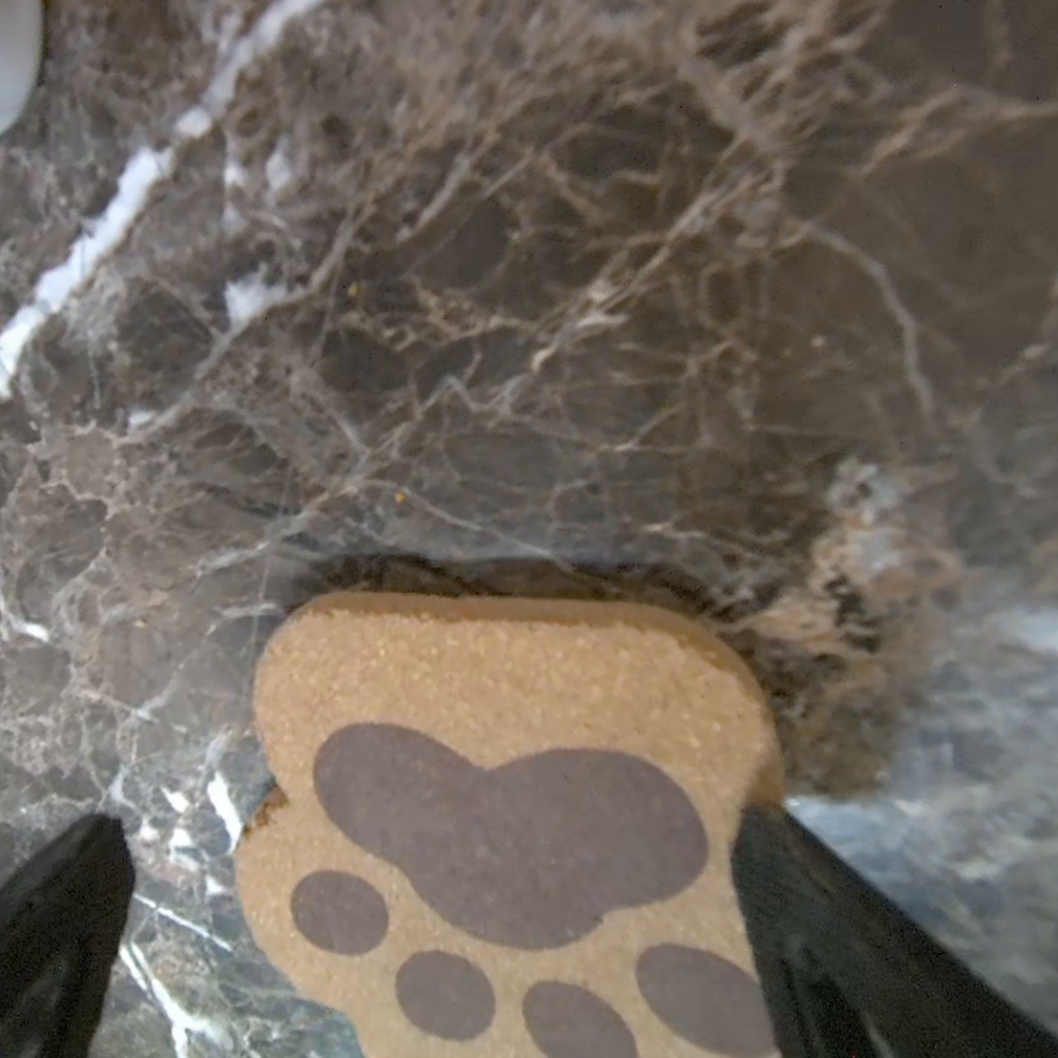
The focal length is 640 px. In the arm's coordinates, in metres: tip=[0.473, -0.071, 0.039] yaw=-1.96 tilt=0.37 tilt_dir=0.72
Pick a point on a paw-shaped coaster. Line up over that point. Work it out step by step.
Paw-shaped coaster: pixel (525, 757)
Where the gripper would land: (457, 771)
Offset right in the picture ≈ 0.011 m
Offset up in the picture ≈ 0.007 m
Picture right, in the arm's axes = (cos(yaw), sin(yaw)) = (cos(-1.96), sin(-1.96)) = (-0.379, -0.925)
Picture up, in the arm's axes = (-sin(yaw), cos(yaw)) = (0.925, -0.379)
Move = offset right * picture right + offset up * picture up = 0.011 * (-0.379, -0.925) + 0.007 * (0.925, -0.379) = (0.002, -0.013) m
Goal = tip + move = (0.473, -0.071) + (0.002, -0.013) = (0.475, -0.084) m
Distance to move = sqrt(0.002^2 + (-0.013)^2) = 0.013 m
Already lined up (within 0.02 m)? 0.013 < 0.02, so yes
